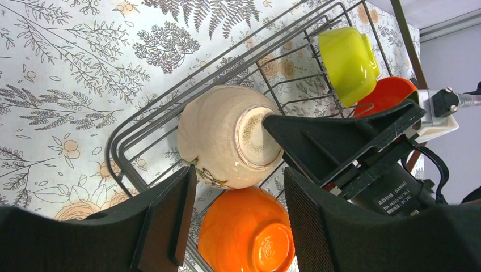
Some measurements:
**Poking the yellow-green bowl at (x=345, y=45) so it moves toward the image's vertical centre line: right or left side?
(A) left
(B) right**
B

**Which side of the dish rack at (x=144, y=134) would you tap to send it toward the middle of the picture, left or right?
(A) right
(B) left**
B

